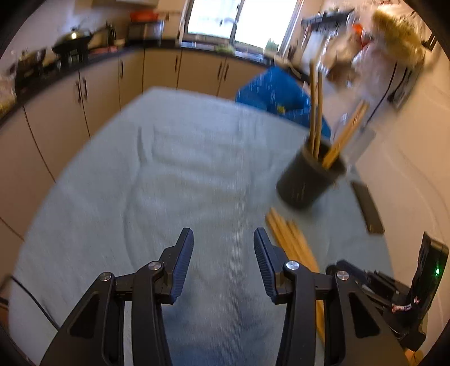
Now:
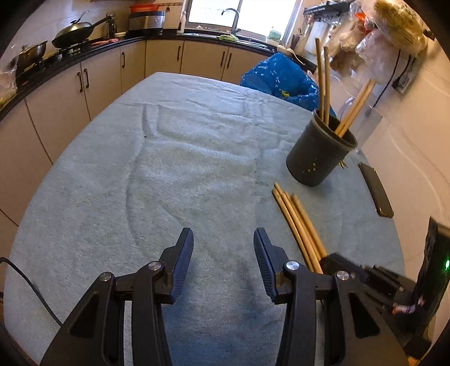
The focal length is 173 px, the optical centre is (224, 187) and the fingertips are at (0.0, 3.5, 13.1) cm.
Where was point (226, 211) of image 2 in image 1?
[217, 237]
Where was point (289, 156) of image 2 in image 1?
[279, 182]
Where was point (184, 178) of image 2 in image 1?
[178, 205]
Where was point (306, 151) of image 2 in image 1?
[295, 178]
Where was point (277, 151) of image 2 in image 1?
[268, 175]
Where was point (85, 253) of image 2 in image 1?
[87, 274]
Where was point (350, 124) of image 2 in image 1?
[341, 148]
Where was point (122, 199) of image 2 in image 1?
[120, 225]
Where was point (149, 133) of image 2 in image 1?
[144, 158]
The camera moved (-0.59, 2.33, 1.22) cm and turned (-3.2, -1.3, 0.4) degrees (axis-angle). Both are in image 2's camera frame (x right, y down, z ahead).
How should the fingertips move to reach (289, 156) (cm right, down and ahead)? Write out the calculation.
In image 1: (279, 182)
Lens distortion: too large to triangulate
Depth by eye: about 26.8 cm
Right of the camera: about 10.7 cm
Down from the camera: about -5.1 cm
From the fingertips = (right, down, depth) - fingertips = (10.7, -5.1, 26.8) - (0.0, 3.5, 13.1) = (10.7, -8.6, 13.7) cm
Between the fingers? no
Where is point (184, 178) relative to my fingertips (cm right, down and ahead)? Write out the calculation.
In image 1: (178, 205)
Lens distortion: small
Corrected for the turn = (178, 205) rotated by (3.2, 1.3, -0.4) degrees = (182, 196)
Parallax in y = 196 - 178 = 18 px
Pixels from centre = 196 - 187 = 9 px
Depth = (focal length * move down - pixels from centre * move ahead) / parallax = (173 * 2.33 - 9 * 1.22) / 18 = (403.09 - 10.98) / 18 = 392.11 / 18 = 21.8 cm
Right of the camera = (x - centre x) * depth / focal length = (184 - 224) * 21.8 / 173 = -5.0 cm
Down from the camera = (y - centre y) * depth / focal length = (178 - 187) * 21.8 / 173 = -1.1 cm
From the fingertips = (right, down, depth) - fingertips = (-5.0, -1.1, 21.8) - (0.0, 3.5, 13.1) = (-5.0, -4.6, 8.7) cm
Between the fingers? no
